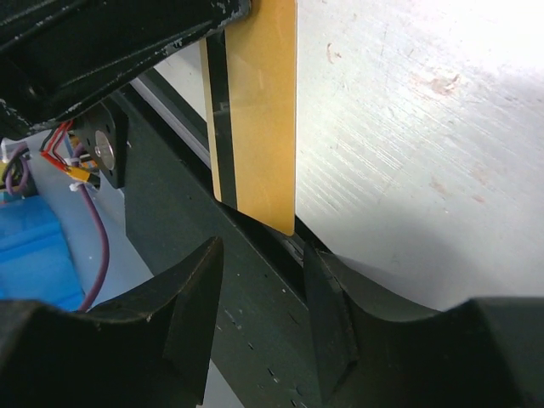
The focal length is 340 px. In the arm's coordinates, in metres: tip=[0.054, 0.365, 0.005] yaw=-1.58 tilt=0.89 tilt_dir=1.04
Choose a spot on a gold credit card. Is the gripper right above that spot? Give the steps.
Gold credit card: pixel (250, 59)
Spot straight below the gripper: (275, 239)
Error right in the image ≈ -0.009 m
Error up in the image ≈ 0.076 m
Image right, in the arm's axes = (cos(yaw), sin(yaw)) = (cos(-1.58), sin(-1.58)) = (-0.009, -1.000)
Image up, in the arm's axes = (-sin(yaw), cos(yaw)) = (1.000, -0.009)
Move = error right * image right + error up * image up = -0.009 * (-0.009, -1.000) + 0.076 * (1.000, -0.009) = (0.076, 0.008) m
Goal = tip + move = (0.054, 0.365) + (0.076, 0.008) = (0.130, 0.373) m
Length of the move = sqrt(0.076^2 + 0.008^2) = 0.076 m
Lined up (within 0.02 m)? 0.076 >= 0.02, so no
